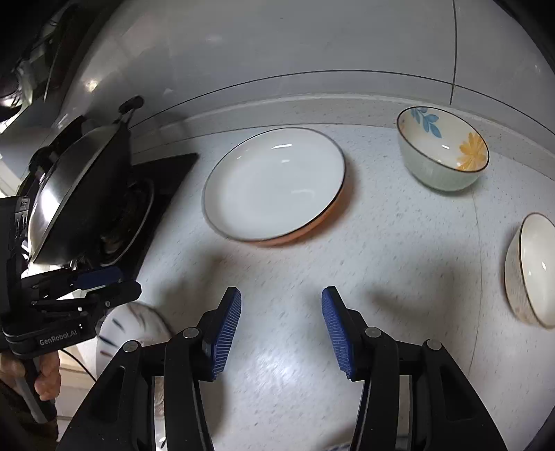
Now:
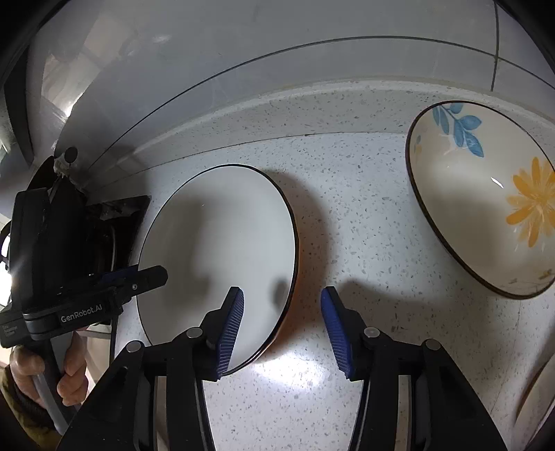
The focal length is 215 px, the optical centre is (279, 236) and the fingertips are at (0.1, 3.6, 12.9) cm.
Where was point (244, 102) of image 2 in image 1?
[301, 95]
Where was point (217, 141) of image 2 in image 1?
[270, 119]
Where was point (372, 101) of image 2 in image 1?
[379, 107]
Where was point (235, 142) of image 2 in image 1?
[284, 123]
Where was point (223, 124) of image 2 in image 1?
[281, 107]
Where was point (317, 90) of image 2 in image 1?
[349, 96]
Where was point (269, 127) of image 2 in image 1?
[313, 114]
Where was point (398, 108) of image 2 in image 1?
[394, 112]
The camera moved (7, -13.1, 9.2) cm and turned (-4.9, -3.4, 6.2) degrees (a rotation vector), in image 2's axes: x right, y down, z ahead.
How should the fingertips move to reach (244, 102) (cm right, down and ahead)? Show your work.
Match in image 1: (301, 95)
Lens distortion: too large to triangulate
Depth ≈ 20.2 cm
Right of the camera ≈ -3.8 cm
Down from the camera ≈ -14.9 cm
From the fingertips = (right, down, depth) - fingertips = (-3.8, -14.9, 20.2) - (0.1, 3.6, 12.9) = (-3.9, -18.5, 7.3) cm
Would closing now pinch that exact spot? no
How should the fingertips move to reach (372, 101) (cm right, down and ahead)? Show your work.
Match in image 1: (379, 107)
Lens distortion: too large to triangulate
Depth ≈ 16.3 cm
Right of the camera ≈ 8.9 cm
Down from the camera ≈ -13.1 cm
From the fingertips = (right, down, depth) - fingertips = (8.9, -13.1, 16.3) - (0.1, 3.6, 12.9) = (8.8, -16.7, 3.4) cm
Would closing now pinch that exact spot? no
